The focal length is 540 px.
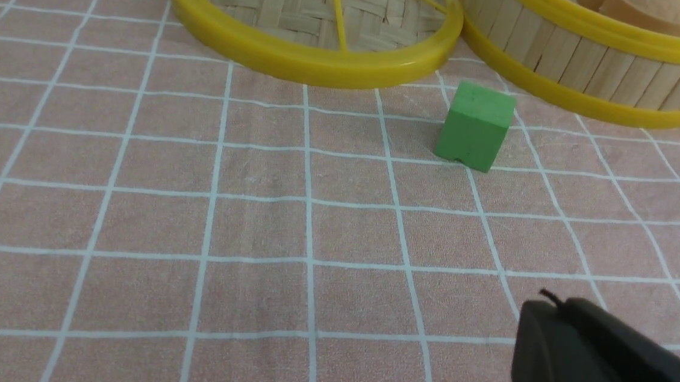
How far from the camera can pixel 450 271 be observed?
0.255 meters

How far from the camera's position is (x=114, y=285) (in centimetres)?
22.0

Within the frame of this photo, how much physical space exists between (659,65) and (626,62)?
2.0 cm

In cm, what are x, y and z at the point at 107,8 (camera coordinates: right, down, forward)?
(-15.2, -12.0, 36.1)

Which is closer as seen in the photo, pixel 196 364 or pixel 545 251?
pixel 196 364

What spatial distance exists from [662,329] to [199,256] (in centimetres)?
21.6

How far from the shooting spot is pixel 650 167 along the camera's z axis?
13.46 inches

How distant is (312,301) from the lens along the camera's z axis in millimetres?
231

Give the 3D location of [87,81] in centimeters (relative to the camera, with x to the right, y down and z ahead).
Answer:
(-14.0, -6.1, 30.7)

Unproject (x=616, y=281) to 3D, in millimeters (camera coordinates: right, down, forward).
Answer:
(137, 45, 269)

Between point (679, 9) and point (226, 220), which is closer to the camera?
point (226, 220)

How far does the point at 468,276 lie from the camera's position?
255 millimetres

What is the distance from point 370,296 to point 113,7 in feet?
0.866

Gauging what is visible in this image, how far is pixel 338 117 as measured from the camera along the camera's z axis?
32.3cm

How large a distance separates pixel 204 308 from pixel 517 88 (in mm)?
268

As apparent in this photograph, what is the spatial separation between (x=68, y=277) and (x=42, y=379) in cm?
4.3

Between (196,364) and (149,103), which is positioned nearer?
(196,364)

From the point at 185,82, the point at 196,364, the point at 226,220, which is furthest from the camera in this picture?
the point at 185,82

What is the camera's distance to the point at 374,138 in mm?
315

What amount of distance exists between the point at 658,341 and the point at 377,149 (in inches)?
6.56

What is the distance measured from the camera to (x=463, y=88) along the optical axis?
30.9cm

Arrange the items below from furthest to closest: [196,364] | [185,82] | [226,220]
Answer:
[185,82], [226,220], [196,364]

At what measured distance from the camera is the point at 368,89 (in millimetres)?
348
